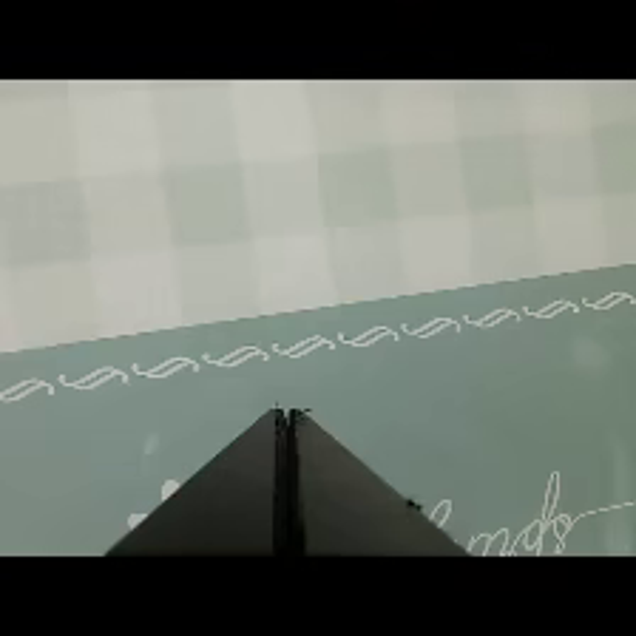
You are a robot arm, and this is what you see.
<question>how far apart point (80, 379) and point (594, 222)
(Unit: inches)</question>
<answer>About 11.3 inches.</answer>
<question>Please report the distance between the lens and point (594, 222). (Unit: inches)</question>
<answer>About 14.9 inches.</answer>
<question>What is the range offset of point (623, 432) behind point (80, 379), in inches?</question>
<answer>About 2.1 inches.</answer>
